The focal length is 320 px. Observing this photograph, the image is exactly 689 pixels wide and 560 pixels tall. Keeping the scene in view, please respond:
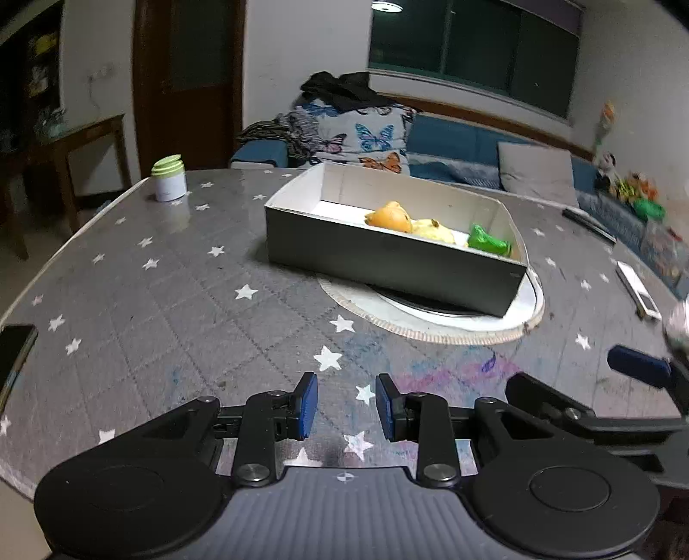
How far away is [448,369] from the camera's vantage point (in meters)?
0.260

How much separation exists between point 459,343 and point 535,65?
10.532 ft

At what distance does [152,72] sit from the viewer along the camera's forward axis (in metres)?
1.519

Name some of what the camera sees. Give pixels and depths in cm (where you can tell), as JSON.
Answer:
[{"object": "dark phone", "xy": [15, 353]}, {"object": "grey box", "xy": [387, 262], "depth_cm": 31.9}, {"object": "green lid", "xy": [168, 165], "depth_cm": 46.4}, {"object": "orange toy", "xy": [389, 215], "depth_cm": 33.6}, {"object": "yellow toy", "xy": [432, 230]}, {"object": "green toy", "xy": [488, 241], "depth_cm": 35.7}]

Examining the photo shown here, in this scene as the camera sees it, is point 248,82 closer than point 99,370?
No

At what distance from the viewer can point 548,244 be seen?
1.602 feet

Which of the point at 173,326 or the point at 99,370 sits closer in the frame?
the point at 99,370

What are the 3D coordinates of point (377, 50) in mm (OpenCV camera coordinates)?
(250, -2033, 1978)

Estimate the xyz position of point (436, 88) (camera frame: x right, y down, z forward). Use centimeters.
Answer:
(70.9, -169.1, 203.8)

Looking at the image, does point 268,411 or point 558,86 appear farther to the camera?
point 558,86

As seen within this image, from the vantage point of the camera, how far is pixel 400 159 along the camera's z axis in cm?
158.3

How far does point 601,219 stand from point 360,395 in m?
2.428

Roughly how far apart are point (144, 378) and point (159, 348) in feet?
0.114

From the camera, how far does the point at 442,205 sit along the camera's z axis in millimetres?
447

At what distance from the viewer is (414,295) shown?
34.1 cm

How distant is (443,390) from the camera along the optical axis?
0.798ft

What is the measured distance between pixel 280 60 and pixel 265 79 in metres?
0.158

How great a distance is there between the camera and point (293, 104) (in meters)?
1.739
